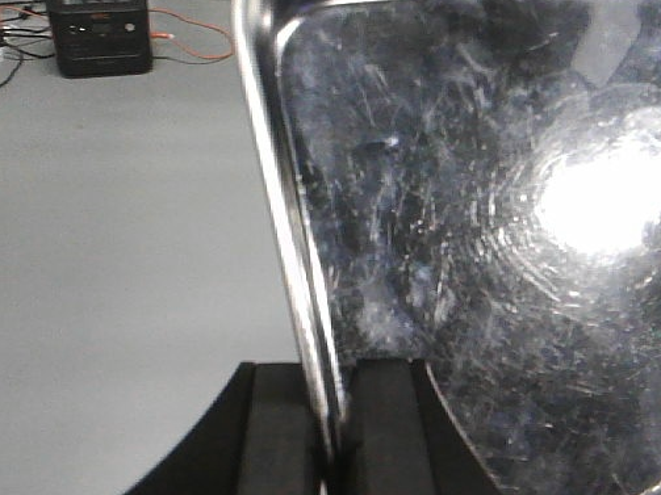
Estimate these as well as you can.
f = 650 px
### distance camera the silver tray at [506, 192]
16.1 centimeters

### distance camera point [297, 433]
9.9 centimeters

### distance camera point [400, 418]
10.2 centimeters

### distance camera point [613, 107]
16.7 centimeters

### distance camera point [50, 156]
208.0 centimeters

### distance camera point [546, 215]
16.2 centimeters

